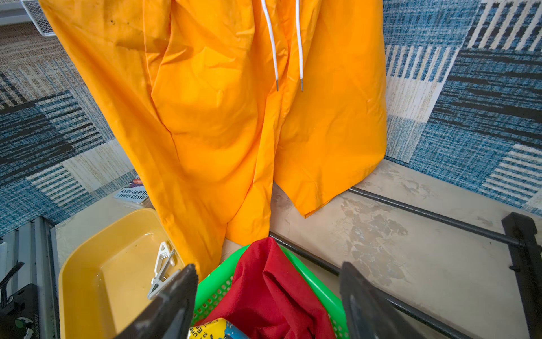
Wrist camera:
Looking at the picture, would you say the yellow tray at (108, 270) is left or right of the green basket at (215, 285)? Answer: left
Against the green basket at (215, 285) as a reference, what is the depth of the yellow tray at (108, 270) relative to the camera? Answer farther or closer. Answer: farther
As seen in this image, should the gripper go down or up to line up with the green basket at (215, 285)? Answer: down
